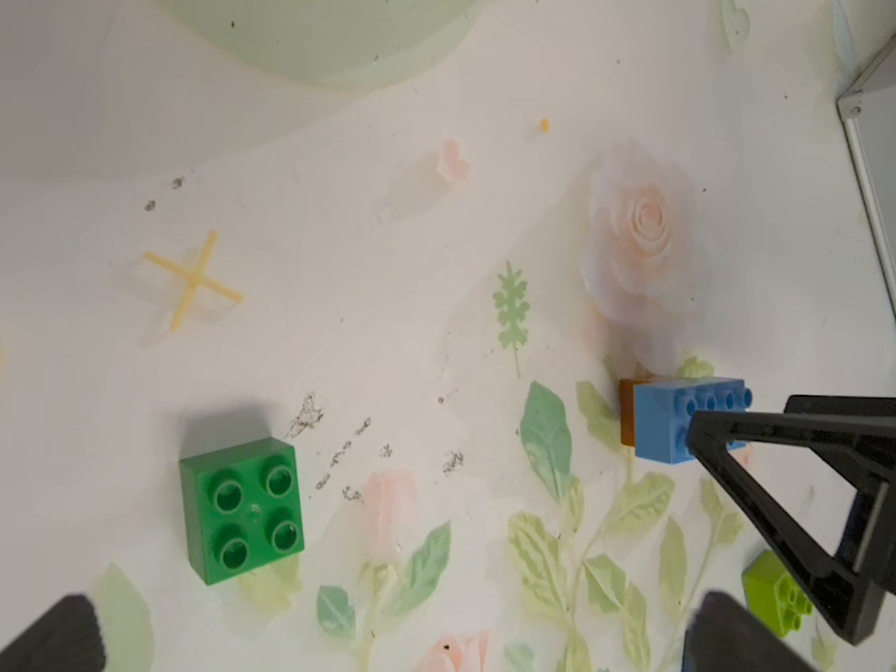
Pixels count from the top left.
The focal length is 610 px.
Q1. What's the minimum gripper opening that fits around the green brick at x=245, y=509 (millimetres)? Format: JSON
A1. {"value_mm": 34}

